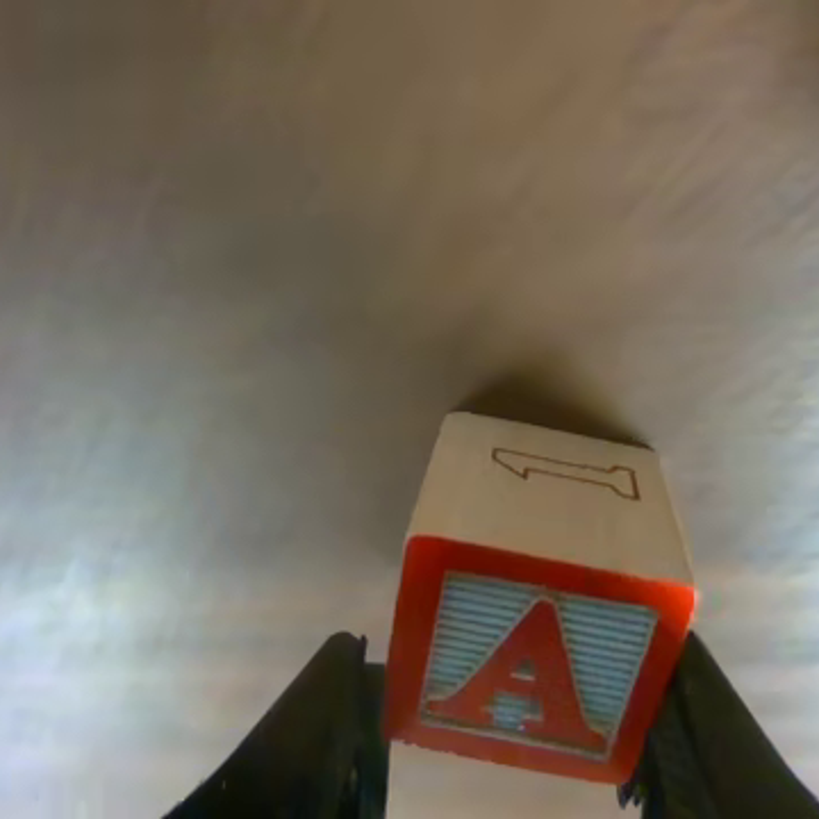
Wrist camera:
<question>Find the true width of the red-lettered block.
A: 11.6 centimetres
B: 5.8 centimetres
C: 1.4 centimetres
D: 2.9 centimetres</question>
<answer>D</answer>
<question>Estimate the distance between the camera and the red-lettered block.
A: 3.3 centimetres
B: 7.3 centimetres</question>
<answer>B</answer>
